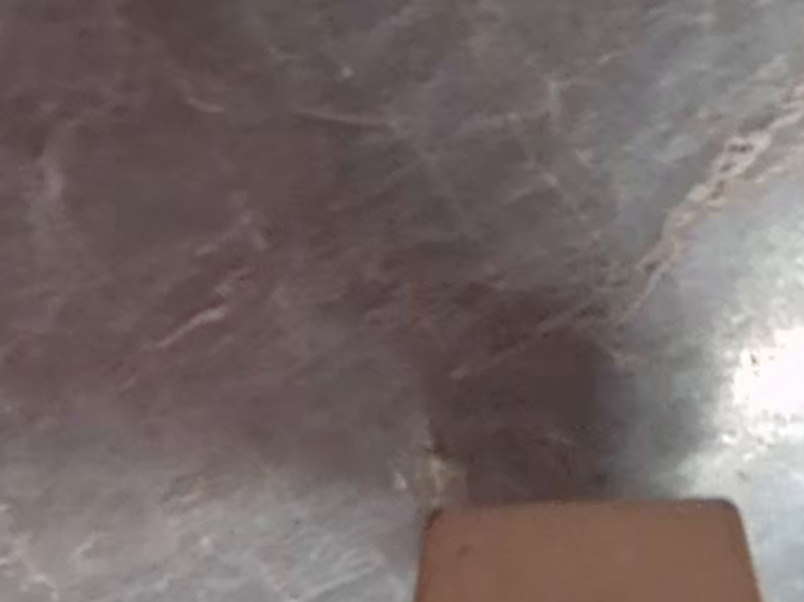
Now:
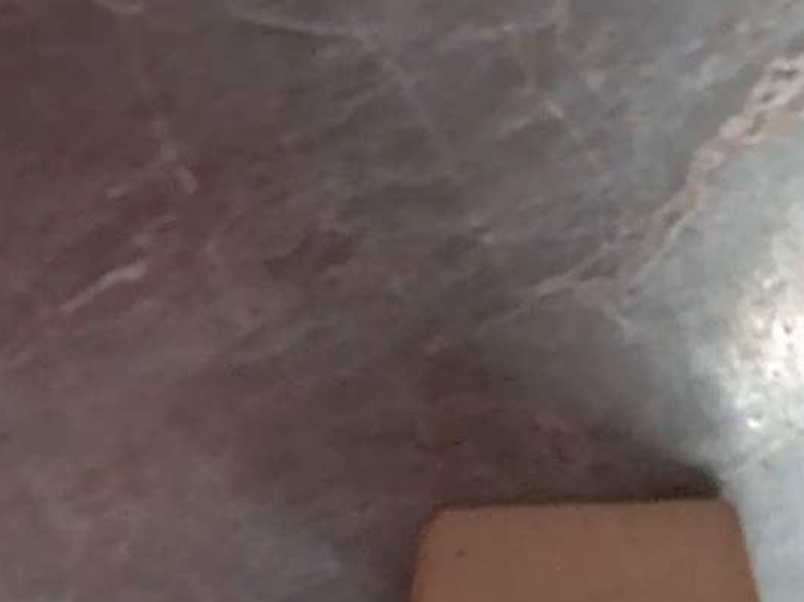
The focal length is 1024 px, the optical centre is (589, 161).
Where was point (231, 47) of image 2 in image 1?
[292, 136]
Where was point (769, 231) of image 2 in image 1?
[734, 276]
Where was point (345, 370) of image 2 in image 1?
[385, 394]
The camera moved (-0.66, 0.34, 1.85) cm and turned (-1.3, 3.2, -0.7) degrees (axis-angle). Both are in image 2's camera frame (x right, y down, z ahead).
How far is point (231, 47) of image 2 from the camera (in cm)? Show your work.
Match in image 1: (292, 136)
Lens distortion: small
With the camera's turn undone = (292, 136) rotated by (1.3, -3.2, 0.7) degrees = (229, 108)
Shift in y = 108 - 47 = 61 px
Pixels from centre = 108 - 161 = -53 px
Depth = (focal length · move down - pixels from centre · move ahead) / shift = (1024 · 0.34 - (-53) · 1.85) / 61 = (348.16 - (-98.05)) / 61 = 446.21 / 61 = 7.3 cm
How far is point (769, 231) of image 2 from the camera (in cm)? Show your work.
Match in image 1: (734, 276)
Lens distortion: small
With the camera's turn undone = (734, 276) rotated by (1.3, -3.2, 0.7) degrees = (675, 253)
Shift in x = 675 - 769 = -94 px
Pixels from centre = 675 - 589 = 86 px
Depth = (focal length · move right - pixels from centre · move ahead) / shift = (1024 · (-0.66) - 86 · 1.85) / (-94) = (-675.84 - 159.1) / (-94) = -834.94 / (-94) = 8.9 cm
